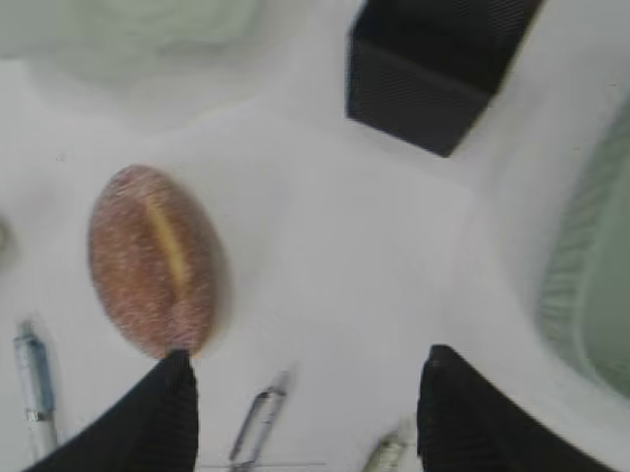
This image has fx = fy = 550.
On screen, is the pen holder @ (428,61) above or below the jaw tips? above
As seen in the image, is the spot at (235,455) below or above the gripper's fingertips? below
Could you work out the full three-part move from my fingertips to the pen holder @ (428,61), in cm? right: 5.6 centimeters, up: 4.8 centimeters and forward: 14.9 centimeters
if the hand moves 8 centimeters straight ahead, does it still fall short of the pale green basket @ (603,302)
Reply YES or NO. YES
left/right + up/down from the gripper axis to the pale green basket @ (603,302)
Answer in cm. right: 17.8 centimeters and down: 9.0 centimeters
